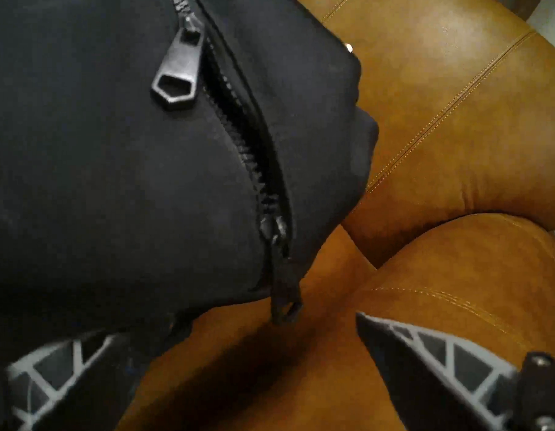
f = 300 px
Would you say pixel [172, 166] is behind pixel [484, 44], depth-wise, from the camera's view? Return a boolean.

False

Between pixel [543, 293] and the zipper @ [235, 110], what's the distance? Reply in plain English.

Estimated: 39.5 centimeters.

How far does pixel [481, 43] lie from the point of view of this shot? Reply in plain English.

Roughly 43.4 centimeters.

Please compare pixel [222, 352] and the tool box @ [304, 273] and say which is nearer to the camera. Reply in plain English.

I don't see any tool box in this image.

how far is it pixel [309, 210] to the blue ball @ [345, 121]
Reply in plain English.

The camera can't see the blue ball from here.

